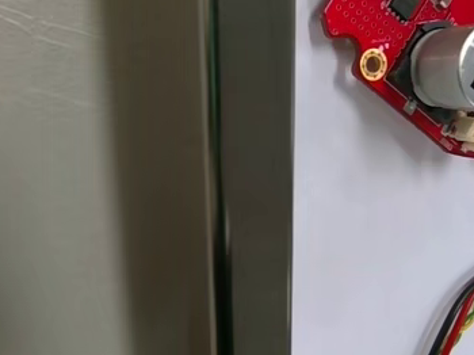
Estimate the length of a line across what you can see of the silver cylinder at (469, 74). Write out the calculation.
Actual size: about 1.4 cm
Endpoints: (469, 27), (469, 110)
Size in pixels = 110 - 27 = 83 px
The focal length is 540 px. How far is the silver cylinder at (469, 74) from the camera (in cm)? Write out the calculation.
Depth = focal length * actual size / size in pixels = 540 * 1.4 / 83 = 9.1 cm
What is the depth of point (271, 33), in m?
0.071
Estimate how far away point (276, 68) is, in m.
0.072
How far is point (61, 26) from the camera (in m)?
0.083
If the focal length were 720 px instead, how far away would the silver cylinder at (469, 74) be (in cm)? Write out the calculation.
Depth = focal length * actual size / size in pixels = 720 * 1.4 / 83 = 12.1 cm
